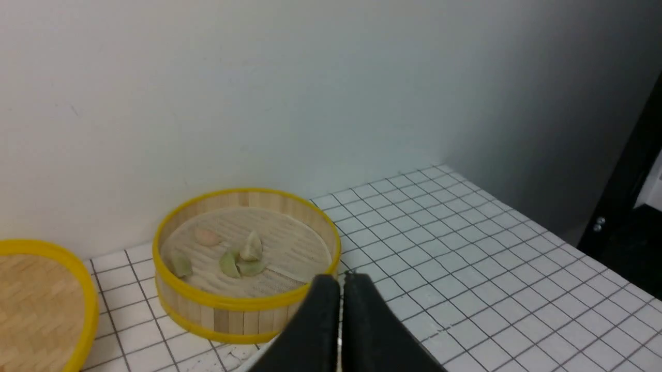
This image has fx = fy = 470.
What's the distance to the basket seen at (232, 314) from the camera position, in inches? Somewhere near 21.6 inches.
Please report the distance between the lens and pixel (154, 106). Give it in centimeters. It's roughly 60.7 centimeters from the lens.
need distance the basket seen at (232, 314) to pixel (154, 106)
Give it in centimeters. I get 28.5 centimeters.
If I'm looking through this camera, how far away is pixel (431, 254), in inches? About 31.0 inches from the camera.
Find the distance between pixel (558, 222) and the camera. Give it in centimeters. It's about 164.1 centimeters away.
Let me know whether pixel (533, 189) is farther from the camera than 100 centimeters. Yes.
